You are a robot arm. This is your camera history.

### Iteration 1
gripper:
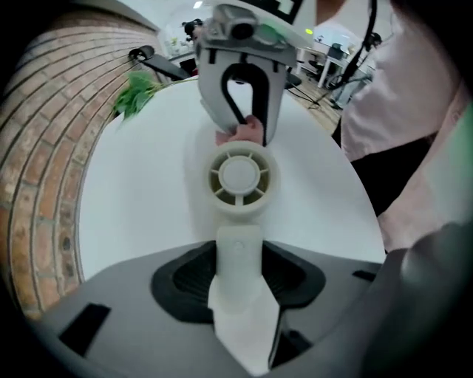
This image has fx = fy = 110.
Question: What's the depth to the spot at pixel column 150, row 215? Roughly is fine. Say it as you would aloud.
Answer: twelve centimetres


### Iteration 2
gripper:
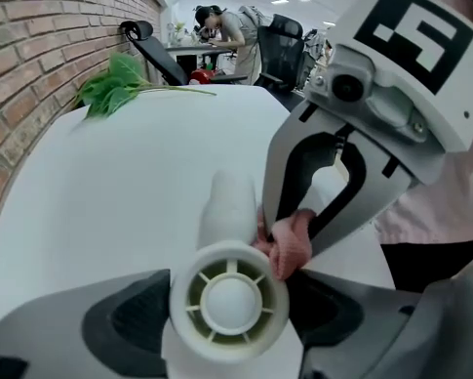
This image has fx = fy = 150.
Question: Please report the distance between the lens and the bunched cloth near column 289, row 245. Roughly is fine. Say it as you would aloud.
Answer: eight centimetres

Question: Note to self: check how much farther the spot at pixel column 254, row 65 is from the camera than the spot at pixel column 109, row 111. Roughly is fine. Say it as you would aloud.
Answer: one hundred four centimetres

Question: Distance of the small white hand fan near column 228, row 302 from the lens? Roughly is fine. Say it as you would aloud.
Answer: six centimetres

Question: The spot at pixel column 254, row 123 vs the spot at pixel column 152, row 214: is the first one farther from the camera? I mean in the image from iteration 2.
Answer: yep

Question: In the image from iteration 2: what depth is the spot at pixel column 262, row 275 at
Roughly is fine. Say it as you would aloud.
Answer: seven centimetres


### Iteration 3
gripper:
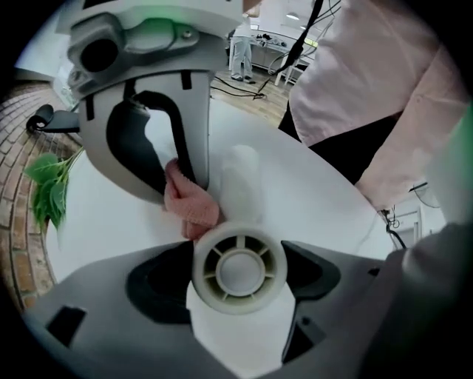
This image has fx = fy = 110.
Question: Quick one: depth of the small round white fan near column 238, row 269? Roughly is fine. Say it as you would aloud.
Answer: seven centimetres

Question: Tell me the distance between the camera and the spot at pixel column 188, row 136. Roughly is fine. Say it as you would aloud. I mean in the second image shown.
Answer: twenty centimetres

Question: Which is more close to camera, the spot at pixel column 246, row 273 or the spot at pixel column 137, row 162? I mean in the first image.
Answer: the spot at pixel column 246, row 273

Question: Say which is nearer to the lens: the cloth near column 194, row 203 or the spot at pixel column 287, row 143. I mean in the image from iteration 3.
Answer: the cloth near column 194, row 203

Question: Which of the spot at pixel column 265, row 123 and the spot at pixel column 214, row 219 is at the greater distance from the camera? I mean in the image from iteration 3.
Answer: the spot at pixel column 265, row 123

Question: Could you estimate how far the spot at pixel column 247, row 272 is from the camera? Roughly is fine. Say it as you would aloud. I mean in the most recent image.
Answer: seven centimetres

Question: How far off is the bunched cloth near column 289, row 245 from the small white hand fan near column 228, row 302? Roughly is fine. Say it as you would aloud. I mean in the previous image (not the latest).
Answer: five centimetres

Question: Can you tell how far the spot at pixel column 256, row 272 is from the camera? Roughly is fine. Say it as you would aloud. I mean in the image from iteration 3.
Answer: seven centimetres

